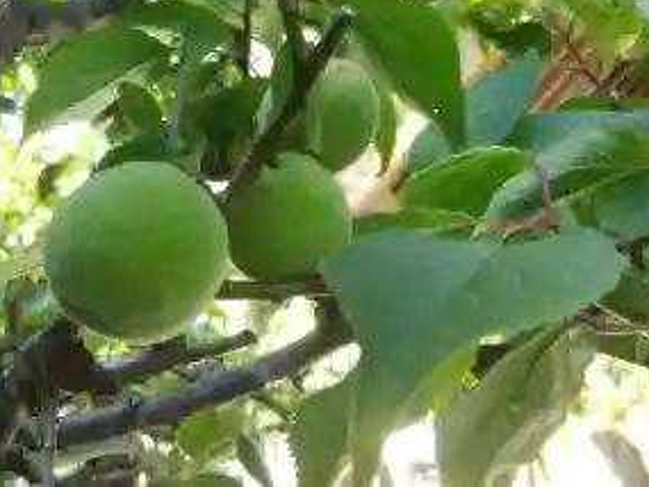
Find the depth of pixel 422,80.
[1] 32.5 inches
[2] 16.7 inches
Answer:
2
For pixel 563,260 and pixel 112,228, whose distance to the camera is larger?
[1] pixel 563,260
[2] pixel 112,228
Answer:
2
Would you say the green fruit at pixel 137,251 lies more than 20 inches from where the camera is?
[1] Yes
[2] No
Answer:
2
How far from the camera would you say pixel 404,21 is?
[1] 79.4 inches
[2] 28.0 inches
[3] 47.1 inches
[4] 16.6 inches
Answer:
4
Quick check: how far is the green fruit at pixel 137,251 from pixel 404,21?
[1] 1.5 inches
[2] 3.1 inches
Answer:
2
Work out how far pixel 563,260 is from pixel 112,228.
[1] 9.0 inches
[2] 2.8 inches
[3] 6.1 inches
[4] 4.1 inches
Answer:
4
